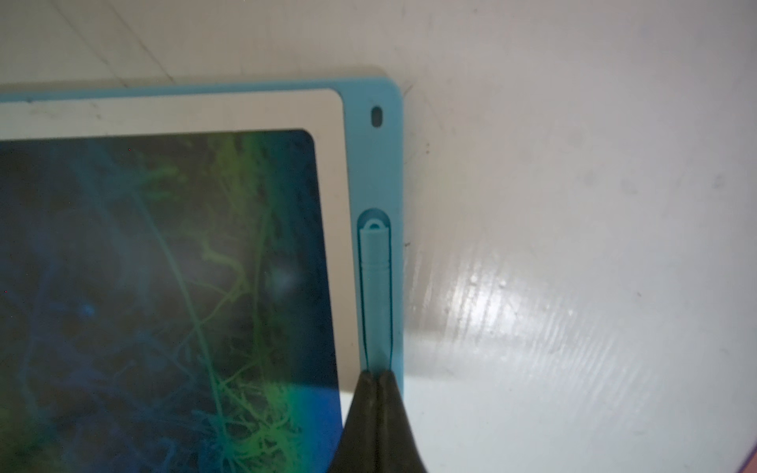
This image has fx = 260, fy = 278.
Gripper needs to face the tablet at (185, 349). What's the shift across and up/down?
The offset is 6.7 cm left and 1.3 cm up.
